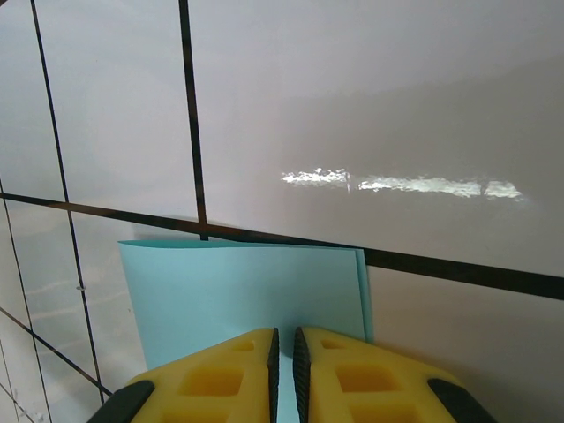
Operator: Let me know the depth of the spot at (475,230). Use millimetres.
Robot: 63
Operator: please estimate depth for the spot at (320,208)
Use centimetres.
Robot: 8
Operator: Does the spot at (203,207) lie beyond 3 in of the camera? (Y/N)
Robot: Y
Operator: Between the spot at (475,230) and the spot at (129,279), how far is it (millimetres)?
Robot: 126
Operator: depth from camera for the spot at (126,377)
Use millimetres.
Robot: 165
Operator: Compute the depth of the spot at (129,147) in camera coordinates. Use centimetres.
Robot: 13
